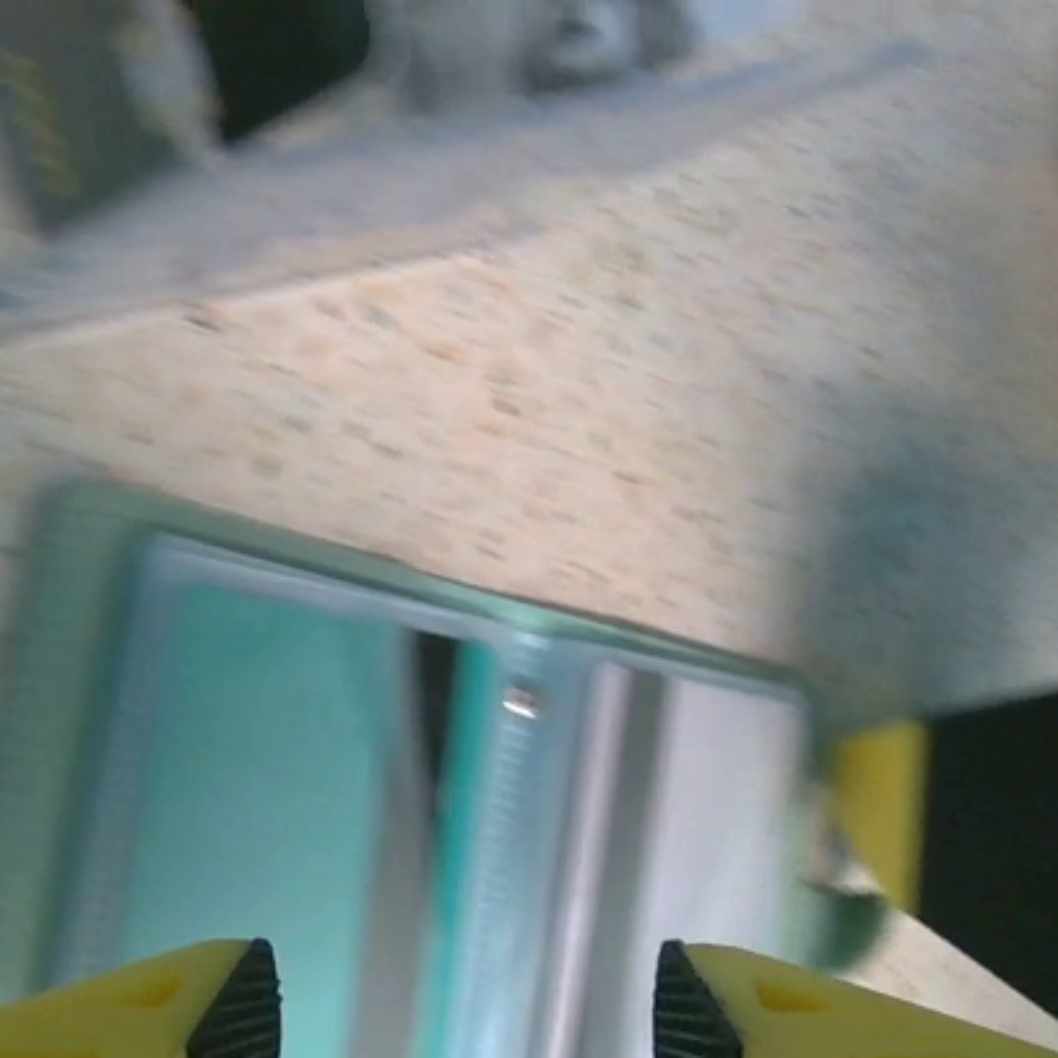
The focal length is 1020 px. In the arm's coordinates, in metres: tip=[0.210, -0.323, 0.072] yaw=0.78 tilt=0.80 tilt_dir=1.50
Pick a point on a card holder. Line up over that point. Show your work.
Card holder: at (323, 861)
Spot straight below the gripper: (228, 885)
Error right in the image ~ 0.016 m
Error up in the image ~ 0.001 m
Image right, in the arm's axes = (cos(yaw), sin(yaw)) = (cos(0.78), sin(0.78)) = (0.711, 0.703)
Image up, in the arm's axes = (-sin(yaw), cos(yaw)) = (-0.703, 0.711)
Move = error right * image right + error up * image up = 0.016 * (0.711, 0.703) + 0.001 * (-0.703, 0.711) = (0.011, 0.012) m
Target = tip + move = (0.210, -0.323) + (0.011, 0.012) = (0.221, -0.311) m
Distance to move = sqrt(0.011**2 + 0.012**2) = 0.016 m
Lined up before the move (within 0.02 m)? 0.016 < 0.02, so yes
